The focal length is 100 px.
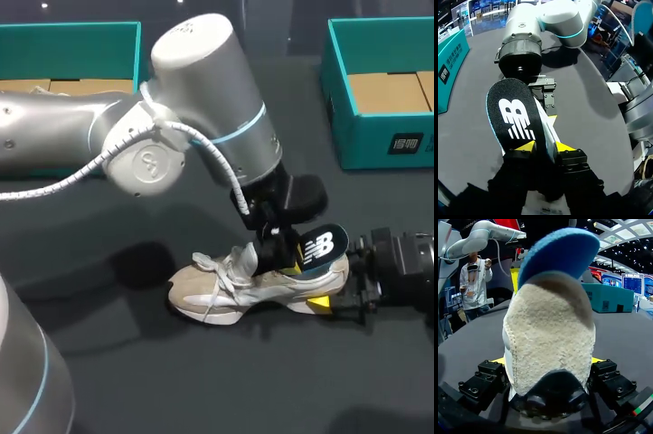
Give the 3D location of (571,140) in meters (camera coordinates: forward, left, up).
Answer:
(0.217, -0.064, -0.082)

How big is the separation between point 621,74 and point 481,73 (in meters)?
1.215

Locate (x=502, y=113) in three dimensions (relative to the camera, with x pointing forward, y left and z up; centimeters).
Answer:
(10.0, 4.9, -0.7)

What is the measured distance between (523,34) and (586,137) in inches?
11.31

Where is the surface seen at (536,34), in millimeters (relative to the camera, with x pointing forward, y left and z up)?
(159, 22, 157)

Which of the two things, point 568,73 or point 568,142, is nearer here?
point 568,142

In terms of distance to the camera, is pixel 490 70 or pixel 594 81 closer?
pixel 490 70

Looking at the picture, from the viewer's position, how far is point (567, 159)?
0.075 meters

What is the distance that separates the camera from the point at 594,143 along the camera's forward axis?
0.724ft

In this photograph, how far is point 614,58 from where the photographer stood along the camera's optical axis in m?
1.531

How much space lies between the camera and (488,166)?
0.160m

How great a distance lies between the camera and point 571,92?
10.99 inches

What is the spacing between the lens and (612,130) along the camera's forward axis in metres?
0.245

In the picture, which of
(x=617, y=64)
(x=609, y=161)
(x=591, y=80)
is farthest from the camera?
(x=617, y=64)

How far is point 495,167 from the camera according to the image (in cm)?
16.3

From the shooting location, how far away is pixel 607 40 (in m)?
2.132

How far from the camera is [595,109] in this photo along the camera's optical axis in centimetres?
26.6

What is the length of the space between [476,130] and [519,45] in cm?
21.5

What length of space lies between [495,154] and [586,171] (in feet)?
0.648

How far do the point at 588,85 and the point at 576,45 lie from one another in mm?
144

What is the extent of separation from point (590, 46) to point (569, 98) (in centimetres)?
279.9

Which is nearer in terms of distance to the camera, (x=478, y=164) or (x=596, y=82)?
(x=478, y=164)

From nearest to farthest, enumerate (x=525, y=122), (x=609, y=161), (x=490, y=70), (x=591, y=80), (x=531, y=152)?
(x=531, y=152), (x=525, y=122), (x=609, y=161), (x=490, y=70), (x=591, y=80)
